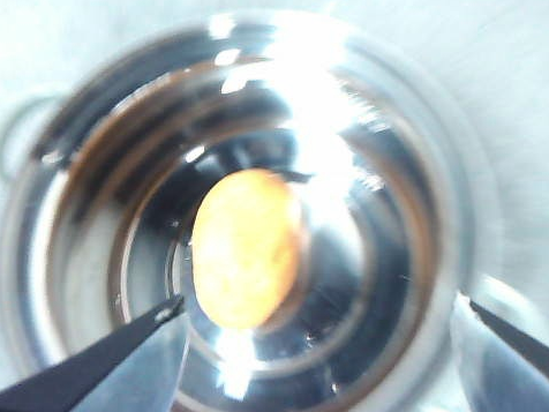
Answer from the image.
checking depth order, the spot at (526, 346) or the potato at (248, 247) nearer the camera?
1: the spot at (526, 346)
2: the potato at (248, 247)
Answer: 1
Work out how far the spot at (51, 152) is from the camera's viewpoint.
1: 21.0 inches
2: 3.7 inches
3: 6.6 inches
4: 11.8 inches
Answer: 4
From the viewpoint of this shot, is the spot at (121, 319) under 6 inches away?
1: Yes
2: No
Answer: 2
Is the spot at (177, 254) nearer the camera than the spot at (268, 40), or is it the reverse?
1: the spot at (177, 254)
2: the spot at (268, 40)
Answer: 2
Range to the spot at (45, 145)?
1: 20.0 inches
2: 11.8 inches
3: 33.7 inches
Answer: 2
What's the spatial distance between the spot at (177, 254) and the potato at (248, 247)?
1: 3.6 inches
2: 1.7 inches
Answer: 1
